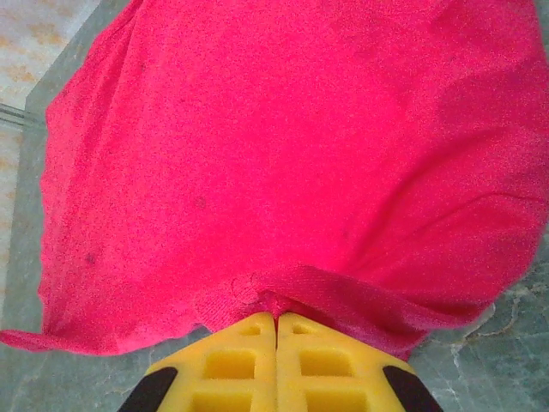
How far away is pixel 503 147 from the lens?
16.2cm

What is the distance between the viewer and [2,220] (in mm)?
725

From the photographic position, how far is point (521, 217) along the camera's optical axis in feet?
0.491

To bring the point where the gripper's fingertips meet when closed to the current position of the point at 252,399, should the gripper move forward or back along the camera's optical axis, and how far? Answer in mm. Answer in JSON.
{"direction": "back", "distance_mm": 37}

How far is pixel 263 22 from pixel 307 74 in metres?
0.074

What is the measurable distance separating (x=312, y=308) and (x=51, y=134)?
63.5 centimetres

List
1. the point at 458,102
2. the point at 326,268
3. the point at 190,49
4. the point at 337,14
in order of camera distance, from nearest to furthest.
the point at 458,102 < the point at 326,268 < the point at 337,14 < the point at 190,49

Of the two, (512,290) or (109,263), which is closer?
(512,290)

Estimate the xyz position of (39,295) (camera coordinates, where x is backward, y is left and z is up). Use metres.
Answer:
(-0.494, 0.354, -0.137)

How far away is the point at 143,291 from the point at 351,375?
0.981 feet

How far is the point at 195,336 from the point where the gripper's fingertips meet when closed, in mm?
222

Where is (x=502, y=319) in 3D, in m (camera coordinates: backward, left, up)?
(-0.159, -0.107, -0.056)

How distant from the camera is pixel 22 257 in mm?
604

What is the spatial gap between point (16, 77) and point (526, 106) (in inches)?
34.87

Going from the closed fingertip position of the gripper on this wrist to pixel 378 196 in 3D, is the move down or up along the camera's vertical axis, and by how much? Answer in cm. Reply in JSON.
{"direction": "up", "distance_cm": 3.9}

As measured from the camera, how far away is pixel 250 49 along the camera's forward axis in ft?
0.944

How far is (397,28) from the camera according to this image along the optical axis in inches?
8.23

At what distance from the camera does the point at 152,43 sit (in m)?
0.383

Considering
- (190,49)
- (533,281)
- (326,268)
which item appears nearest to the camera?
(533,281)

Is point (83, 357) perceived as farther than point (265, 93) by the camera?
Yes

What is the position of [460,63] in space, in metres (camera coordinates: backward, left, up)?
(-0.182, -0.100, 0.076)

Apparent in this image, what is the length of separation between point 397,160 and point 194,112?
0.203m

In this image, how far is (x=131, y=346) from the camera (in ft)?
1.069

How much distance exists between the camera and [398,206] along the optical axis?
0.189m

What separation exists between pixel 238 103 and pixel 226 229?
10.8 centimetres

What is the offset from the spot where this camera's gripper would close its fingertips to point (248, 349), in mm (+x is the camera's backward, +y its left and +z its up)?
(23, 7, 4)

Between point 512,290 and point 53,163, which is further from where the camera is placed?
point 53,163
